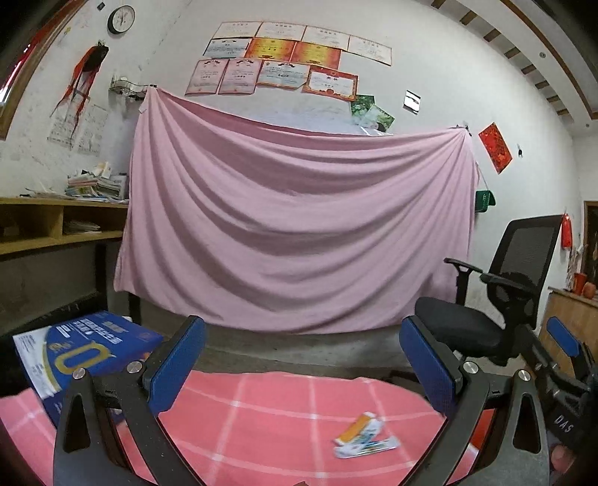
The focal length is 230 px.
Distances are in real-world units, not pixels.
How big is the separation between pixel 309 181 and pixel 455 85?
52.68 inches

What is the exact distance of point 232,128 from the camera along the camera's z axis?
2.982ft

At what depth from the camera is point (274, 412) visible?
0.241 meters

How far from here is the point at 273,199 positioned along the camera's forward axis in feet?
3.202

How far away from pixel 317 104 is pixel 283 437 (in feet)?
4.057

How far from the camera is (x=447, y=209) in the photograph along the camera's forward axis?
1018mm

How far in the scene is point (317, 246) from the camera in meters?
0.999

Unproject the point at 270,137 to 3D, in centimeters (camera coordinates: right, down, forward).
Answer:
(-13.1, -51.4, 93.2)

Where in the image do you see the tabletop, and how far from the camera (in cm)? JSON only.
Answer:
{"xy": [262, 404], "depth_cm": 25.3}

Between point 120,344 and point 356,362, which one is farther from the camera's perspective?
point 356,362

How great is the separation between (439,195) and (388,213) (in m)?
0.333

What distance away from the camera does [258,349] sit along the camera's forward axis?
1.105m

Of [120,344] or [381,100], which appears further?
[381,100]

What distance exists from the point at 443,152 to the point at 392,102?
15.50 inches

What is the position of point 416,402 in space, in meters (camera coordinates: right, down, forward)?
(0.190, 0.246, 0.279)

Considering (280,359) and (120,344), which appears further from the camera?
(280,359)

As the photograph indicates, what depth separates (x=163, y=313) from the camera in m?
1.032

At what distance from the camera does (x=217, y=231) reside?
94.6cm

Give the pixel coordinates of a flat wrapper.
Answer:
(369, 448)
